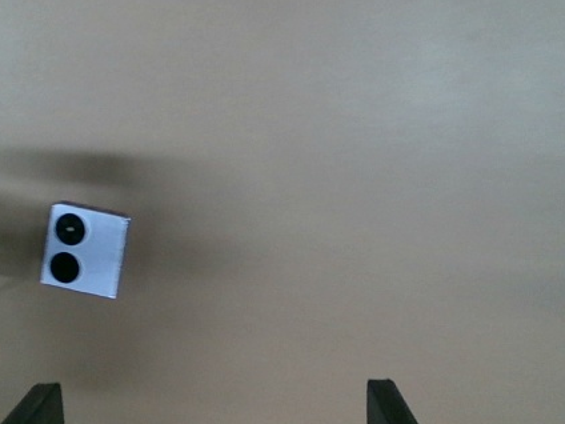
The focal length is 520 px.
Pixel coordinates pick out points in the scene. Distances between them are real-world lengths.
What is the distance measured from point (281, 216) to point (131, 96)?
185 millimetres

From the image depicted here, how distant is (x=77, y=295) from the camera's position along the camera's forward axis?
515 millimetres

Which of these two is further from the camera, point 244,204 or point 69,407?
point 69,407

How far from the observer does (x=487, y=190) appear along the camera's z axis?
1.664 feet

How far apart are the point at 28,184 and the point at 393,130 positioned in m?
0.359

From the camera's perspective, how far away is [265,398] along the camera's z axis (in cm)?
54.1

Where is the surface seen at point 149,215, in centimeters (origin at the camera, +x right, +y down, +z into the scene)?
(-13.1, 0.3, 50.2)

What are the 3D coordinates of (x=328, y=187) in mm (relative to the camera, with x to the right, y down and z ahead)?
(44, -24, 502)

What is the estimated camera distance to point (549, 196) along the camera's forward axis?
51.0 cm

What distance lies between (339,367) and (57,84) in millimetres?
396

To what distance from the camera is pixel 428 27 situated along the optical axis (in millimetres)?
477

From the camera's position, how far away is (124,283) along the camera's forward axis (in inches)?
20.24

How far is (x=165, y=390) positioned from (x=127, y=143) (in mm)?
259

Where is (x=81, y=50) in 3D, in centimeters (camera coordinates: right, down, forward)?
(-18.9, -15.3, 47.1)

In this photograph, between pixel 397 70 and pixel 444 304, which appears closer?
pixel 397 70

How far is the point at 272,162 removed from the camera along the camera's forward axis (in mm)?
496

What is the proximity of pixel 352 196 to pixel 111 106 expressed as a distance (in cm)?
24.7

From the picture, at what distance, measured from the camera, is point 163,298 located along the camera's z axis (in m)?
0.518

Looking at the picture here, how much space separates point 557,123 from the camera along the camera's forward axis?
1.632 feet

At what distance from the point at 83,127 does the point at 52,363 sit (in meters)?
0.250

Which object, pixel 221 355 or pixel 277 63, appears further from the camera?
pixel 221 355
